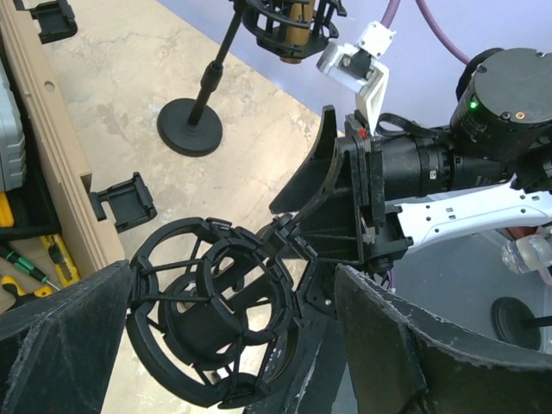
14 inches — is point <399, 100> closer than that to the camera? no
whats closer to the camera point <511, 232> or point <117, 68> point <117, 68>
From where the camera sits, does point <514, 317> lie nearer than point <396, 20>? no
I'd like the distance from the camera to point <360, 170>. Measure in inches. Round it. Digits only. 11
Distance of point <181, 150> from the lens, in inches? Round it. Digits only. 23
